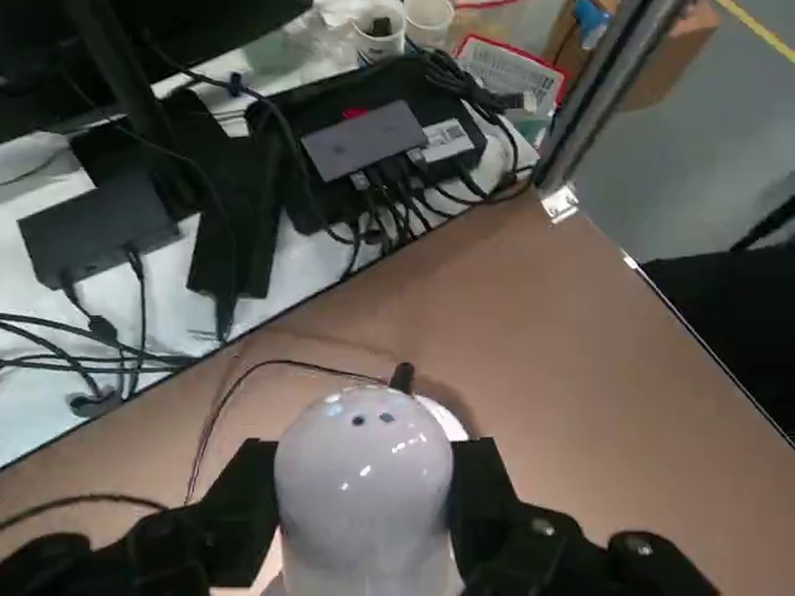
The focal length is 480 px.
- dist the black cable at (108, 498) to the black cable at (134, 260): 0.252 m
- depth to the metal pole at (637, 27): 0.420 m
